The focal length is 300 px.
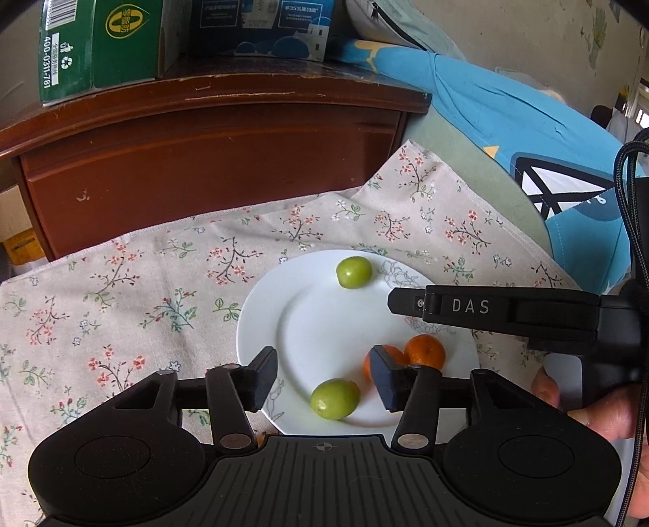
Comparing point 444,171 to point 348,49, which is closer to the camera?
point 444,171

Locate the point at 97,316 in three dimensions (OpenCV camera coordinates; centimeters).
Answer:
(-20.3, 3.2, 21.2)

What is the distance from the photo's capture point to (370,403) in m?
0.207

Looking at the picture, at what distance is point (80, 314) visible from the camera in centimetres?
20.8

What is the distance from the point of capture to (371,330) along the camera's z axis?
0.841 feet

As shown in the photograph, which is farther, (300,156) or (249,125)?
(300,156)

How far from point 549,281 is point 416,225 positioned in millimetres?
184

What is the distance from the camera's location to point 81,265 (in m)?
0.238

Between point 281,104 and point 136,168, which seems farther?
point 281,104

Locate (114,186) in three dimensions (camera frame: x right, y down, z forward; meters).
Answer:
(-0.204, -0.090, 0.231)

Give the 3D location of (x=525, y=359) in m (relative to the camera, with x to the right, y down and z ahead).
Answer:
(0.210, 0.084, 0.260)

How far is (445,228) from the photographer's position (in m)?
0.341

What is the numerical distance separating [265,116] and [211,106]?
0.201ft

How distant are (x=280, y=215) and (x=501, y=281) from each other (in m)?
0.266

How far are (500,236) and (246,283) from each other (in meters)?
0.263

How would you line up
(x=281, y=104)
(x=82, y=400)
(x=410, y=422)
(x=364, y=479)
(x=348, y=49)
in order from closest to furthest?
(x=364, y=479), (x=410, y=422), (x=82, y=400), (x=281, y=104), (x=348, y=49)

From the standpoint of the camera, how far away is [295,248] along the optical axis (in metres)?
0.301

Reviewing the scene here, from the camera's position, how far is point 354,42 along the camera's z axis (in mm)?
410

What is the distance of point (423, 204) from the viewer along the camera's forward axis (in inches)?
14.28

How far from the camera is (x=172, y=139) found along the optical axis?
0.761 ft

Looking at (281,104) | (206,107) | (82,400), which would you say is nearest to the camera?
(82,400)

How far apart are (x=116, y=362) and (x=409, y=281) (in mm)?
277

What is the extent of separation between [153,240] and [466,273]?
0.350 meters
